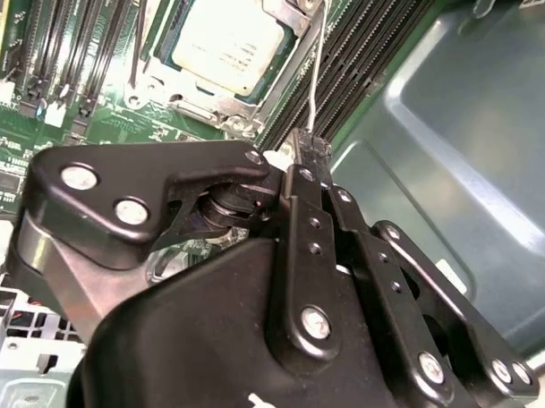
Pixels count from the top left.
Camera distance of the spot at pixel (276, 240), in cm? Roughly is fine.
9
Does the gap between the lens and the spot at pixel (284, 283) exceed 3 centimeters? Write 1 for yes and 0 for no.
1
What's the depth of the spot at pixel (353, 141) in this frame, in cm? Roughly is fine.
21
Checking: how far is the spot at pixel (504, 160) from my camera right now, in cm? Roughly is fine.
14
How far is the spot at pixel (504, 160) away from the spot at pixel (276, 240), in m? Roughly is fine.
0.11
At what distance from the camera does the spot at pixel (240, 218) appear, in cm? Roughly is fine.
11
